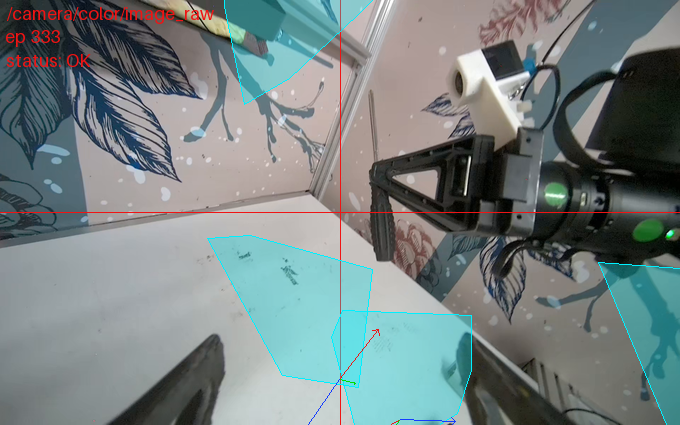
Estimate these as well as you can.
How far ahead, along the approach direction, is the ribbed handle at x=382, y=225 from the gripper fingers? 10 cm forward.
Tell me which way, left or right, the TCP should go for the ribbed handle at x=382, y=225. From what I can see, right.
